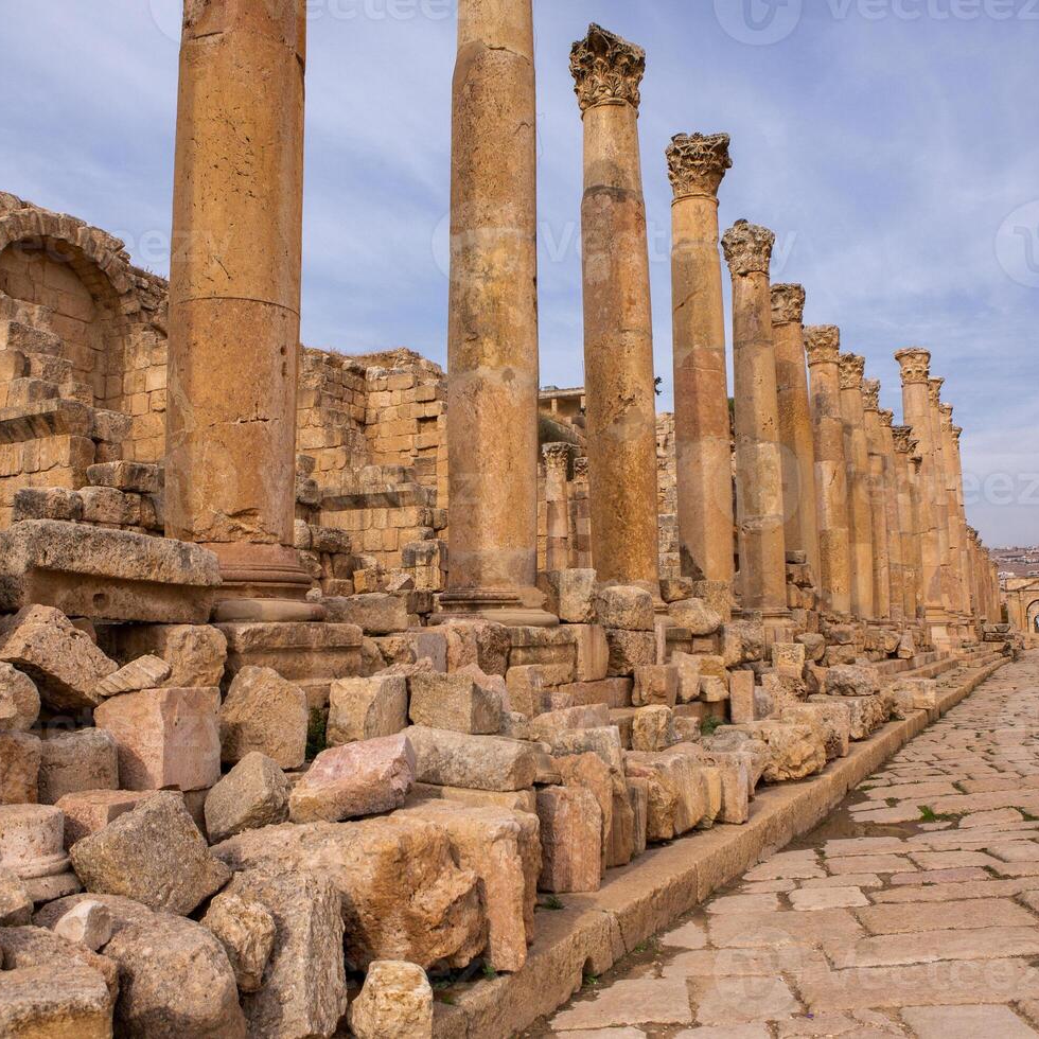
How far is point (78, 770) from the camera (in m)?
3.561
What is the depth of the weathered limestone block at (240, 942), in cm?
279.5
